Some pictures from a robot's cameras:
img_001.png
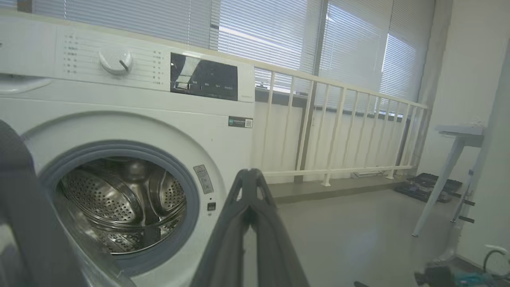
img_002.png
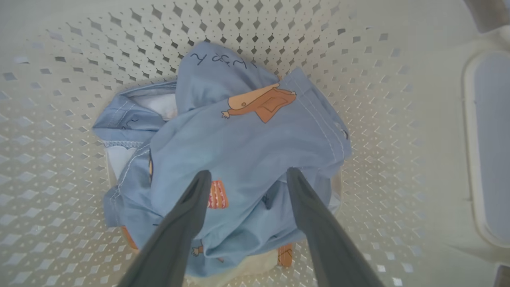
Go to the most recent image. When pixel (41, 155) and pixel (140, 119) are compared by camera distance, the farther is pixel (140, 119).
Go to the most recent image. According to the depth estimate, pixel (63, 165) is 0.5 feet from the camera.
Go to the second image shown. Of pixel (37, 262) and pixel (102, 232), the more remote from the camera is pixel (102, 232).
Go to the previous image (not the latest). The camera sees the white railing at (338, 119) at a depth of 4.9 feet.
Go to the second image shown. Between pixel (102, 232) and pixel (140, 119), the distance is 0.3 feet.
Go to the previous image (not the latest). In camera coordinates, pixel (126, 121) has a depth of 1.2 feet.
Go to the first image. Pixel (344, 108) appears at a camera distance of 4.9 feet.
